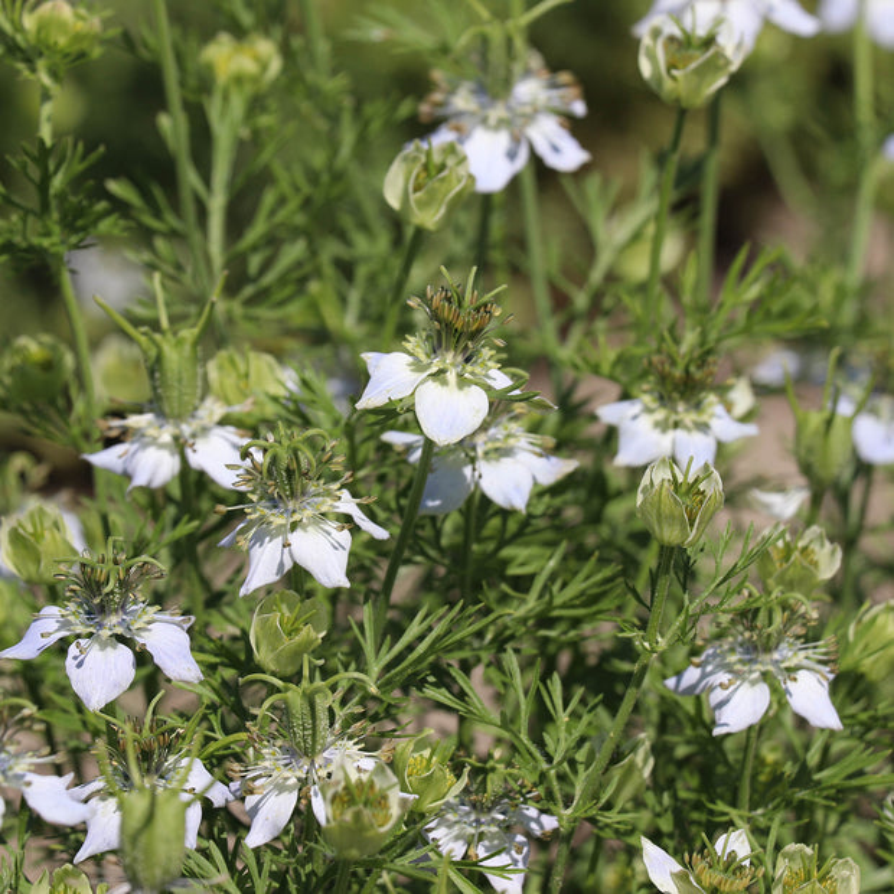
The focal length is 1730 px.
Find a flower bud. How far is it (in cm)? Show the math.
Location: (688, 61)
Edge pixels: (639, 61), (741, 61)
Apparent size = 741 - 639 = 102 px
Actual size ≈ 1.9 cm
Depth = focal length × actual size / apparent size = 1730 × 1.9 / 102 = 32.2 cm
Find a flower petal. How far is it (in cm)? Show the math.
Location: (100, 669)
Edge pixels: (97, 710), (101, 636)
Apparent size = √((101 - 97)² + (710 - 636)²) = 74 px
Actual size ≈ 1.2 cm
Depth = focal length × actual size / apparent size = 1730 × 1.2 / 74 = 28.1 cm
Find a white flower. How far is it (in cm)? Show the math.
Location: (485, 467)
Edge pixels: (384, 440), (577, 463)
Apparent size = √((577 - 384)² + (463 - 440)²) = 194 px
Actual size ≈ 3.5 cm
Depth = focal length × actual size / apparent size = 1730 × 3.5 / 194 = 31.2 cm
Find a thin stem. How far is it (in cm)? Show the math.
Location: (540, 271)
Edge pixels: (525, 165), (557, 392)
Apparent size = √((557 - 525)² + (392 - 165)²) = 229 px
Actual size ≈ 5.3 cm
Depth = focal length × actual size / apparent size = 1730 × 5.3 / 229 = 40.0 cm
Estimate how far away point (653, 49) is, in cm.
33.0
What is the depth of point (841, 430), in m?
0.339
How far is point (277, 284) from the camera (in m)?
0.404
